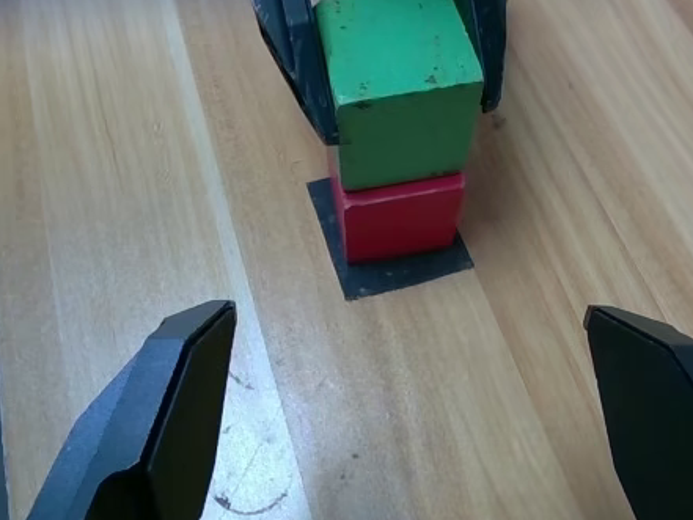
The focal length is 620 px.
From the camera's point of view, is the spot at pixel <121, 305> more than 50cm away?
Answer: no
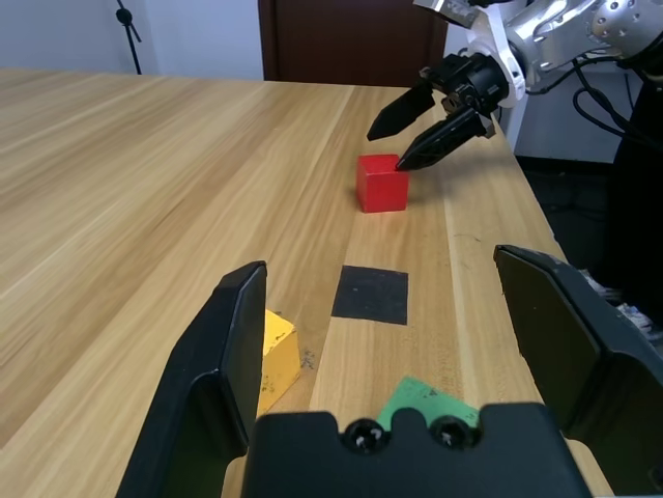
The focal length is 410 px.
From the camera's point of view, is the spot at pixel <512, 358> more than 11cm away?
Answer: yes
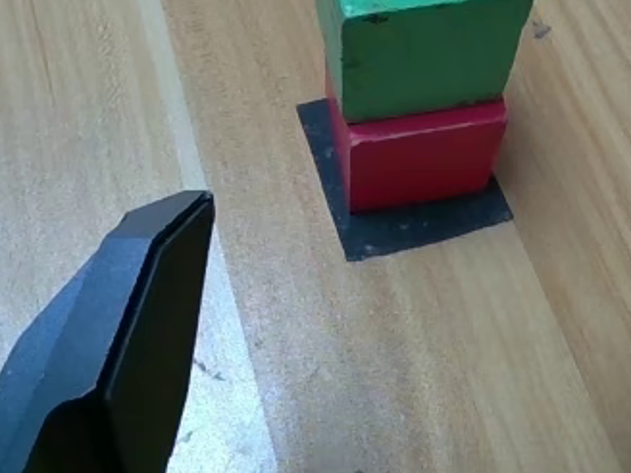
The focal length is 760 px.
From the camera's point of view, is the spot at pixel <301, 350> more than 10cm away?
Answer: yes
